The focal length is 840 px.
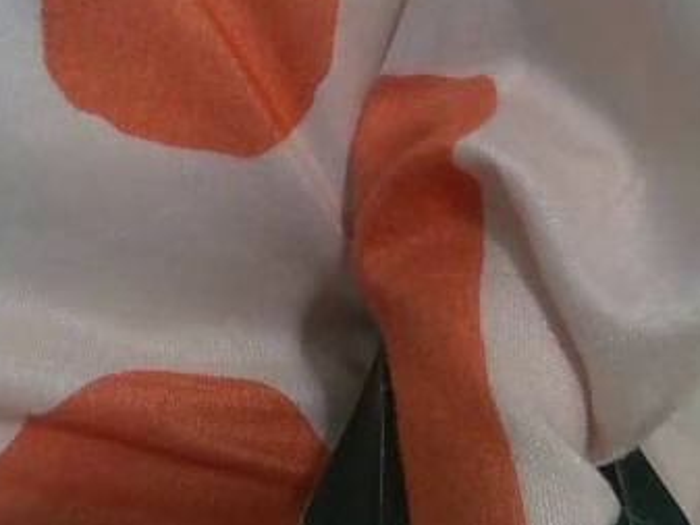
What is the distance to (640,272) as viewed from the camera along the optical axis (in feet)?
0.227

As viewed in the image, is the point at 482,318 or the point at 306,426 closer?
the point at 482,318

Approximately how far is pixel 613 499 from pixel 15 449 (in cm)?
6.1

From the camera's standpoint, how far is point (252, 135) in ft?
0.269

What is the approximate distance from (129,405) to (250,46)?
4.0 cm

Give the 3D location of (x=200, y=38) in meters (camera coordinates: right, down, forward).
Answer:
(-0.014, -0.021, 0.077)

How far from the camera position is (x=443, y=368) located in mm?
68

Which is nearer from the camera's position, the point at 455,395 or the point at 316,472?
the point at 455,395

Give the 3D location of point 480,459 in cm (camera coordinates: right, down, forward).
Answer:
(1.0, 1.5, 6.5)

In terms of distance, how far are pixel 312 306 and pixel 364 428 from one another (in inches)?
0.81

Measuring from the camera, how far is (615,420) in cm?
7.1

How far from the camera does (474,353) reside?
0.221 feet

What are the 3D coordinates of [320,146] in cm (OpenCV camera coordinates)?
(-0.3, -1.2, 8.6)

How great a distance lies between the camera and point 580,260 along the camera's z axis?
67 millimetres

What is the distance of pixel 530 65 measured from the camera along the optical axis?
79 millimetres

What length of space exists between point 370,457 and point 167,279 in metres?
0.030

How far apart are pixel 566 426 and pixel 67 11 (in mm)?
56

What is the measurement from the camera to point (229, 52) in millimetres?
78

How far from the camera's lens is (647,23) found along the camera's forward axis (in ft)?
0.230

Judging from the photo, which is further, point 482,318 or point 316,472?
point 316,472

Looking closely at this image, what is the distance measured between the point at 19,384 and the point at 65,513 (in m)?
0.015
